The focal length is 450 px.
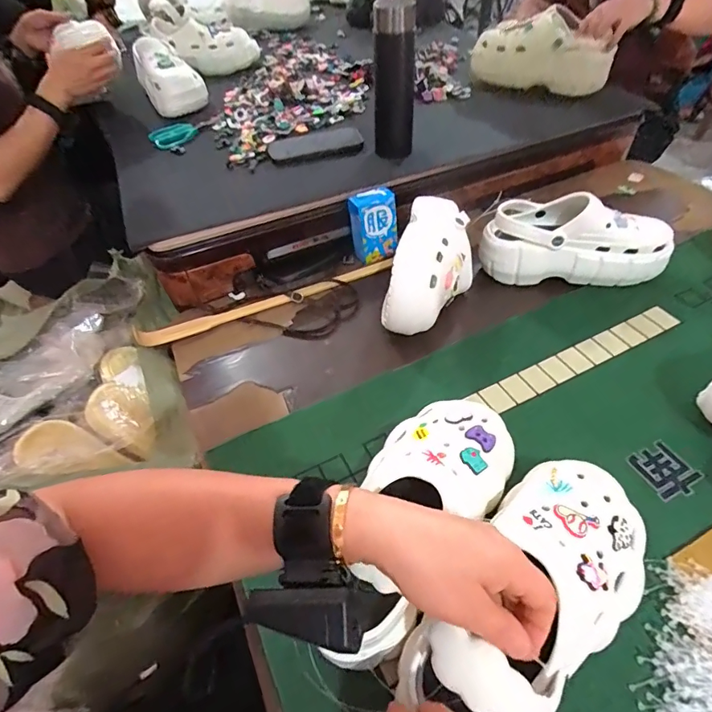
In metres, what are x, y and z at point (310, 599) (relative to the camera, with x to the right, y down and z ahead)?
(-0.026, 0.140, 0.259)

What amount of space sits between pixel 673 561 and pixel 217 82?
1.285 metres

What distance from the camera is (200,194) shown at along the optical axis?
0.738 m

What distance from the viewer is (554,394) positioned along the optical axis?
54.3 centimetres

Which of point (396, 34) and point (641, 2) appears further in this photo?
point (641, 2)

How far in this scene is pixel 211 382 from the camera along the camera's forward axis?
24.15 inches

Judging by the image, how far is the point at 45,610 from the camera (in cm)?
25.2

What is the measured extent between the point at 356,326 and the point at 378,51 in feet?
1.355

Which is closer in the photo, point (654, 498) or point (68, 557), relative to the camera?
point (68, 557)

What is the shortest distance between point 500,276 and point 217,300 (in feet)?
1.464

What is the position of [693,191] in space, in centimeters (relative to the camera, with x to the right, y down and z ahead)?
(62.8, -30.6, 83.4)

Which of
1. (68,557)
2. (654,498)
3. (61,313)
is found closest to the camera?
(68,557)

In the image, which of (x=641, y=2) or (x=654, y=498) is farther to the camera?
(x=641, y=2)

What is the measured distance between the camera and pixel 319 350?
634 mm

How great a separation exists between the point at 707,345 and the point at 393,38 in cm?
59.1

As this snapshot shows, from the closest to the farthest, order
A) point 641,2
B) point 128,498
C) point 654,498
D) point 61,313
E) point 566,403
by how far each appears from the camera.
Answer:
1. point 128,498
2. point 654,498
3. point 566,403
4. point 61,313
5. point 641,2

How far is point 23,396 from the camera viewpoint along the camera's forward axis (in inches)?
23.08

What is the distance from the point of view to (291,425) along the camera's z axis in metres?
0.552

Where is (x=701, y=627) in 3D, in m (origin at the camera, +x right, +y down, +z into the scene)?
(0.281, 0.221, 0.365)

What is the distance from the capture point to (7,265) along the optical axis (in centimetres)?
95.2

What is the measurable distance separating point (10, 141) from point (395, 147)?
638 mm

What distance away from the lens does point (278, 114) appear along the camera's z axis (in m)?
0.894

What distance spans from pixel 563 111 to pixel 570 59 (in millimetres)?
86
